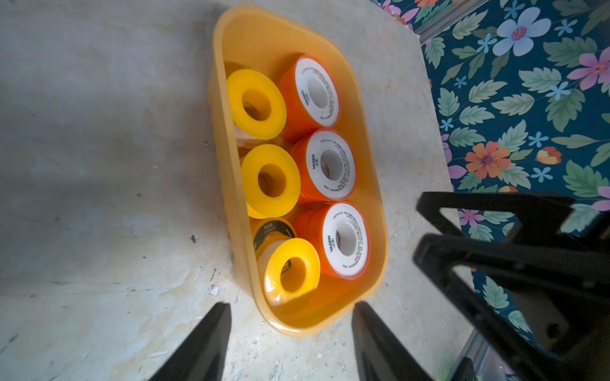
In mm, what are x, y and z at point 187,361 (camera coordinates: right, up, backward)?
(-31, -46, -61)

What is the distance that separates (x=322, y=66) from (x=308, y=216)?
0.154 m

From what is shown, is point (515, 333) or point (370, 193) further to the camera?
point (370, 193)

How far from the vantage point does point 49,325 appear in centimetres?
12.7

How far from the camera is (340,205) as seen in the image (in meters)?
0.213

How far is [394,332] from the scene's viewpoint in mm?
75

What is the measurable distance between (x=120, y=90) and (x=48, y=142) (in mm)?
57

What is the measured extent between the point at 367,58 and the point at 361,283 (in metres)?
0.378

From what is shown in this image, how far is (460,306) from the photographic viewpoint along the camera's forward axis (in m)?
0.085

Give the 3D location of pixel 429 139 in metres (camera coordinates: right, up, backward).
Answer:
(0.326, 0.119, -0.519)

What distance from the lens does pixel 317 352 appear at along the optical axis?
23.5 cm

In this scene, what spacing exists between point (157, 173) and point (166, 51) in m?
0.106

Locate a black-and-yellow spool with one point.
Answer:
(274, 229)

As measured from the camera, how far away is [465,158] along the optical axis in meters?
0.593

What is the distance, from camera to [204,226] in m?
0.187

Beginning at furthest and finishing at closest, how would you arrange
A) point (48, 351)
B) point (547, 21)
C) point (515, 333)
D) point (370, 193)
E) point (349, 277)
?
point (547, 21) > point (370, 193) > point (349, 277) > point (48, 351) > point (515, 333)

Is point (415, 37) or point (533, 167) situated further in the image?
point (415, 37)

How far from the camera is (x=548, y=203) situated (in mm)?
114
